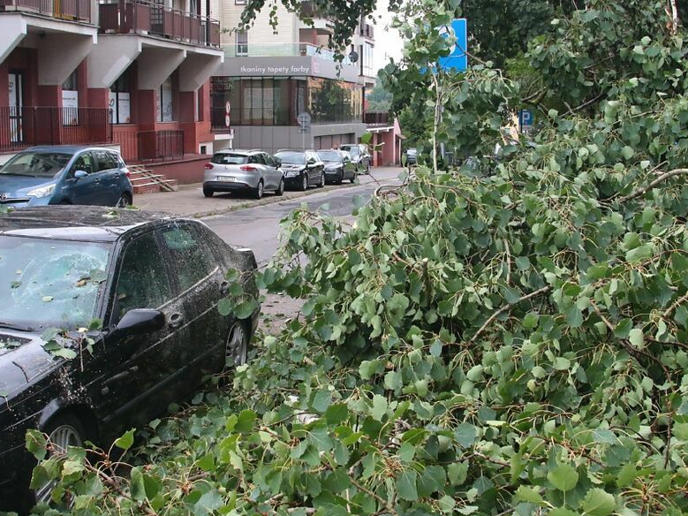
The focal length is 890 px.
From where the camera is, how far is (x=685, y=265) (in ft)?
13.0

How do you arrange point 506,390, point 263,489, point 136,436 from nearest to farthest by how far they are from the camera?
point 263,489 → point 506,390 → point 136,436

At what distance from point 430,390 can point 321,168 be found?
3246 centimetres

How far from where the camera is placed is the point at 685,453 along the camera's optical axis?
2.74m

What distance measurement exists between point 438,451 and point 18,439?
7.68 feet

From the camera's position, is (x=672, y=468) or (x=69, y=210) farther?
(x=69, y=210)

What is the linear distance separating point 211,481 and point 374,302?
1.53 meters

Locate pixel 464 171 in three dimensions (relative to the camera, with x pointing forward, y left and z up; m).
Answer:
(5.84, -0.79, 0.57)

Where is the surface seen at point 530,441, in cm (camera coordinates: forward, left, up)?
(282, -58, -57)

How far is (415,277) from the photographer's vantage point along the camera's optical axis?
4485 mm

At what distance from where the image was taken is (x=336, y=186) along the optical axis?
1501 inches

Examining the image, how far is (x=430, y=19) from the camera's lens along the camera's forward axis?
230 inches

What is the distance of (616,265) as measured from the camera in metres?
4.16

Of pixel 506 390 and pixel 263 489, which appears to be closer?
pixel 263 489

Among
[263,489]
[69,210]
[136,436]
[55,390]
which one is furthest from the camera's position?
[69,210]

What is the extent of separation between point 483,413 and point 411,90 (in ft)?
11.8

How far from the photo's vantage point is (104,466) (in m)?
3.16

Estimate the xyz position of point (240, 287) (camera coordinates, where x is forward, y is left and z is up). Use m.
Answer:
(5.01, 0.58, -0.17)

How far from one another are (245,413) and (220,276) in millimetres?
4245

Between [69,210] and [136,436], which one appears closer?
[136,436]

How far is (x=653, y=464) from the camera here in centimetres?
280

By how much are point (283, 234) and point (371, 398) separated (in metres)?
1.63

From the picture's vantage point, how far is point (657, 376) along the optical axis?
402 cm
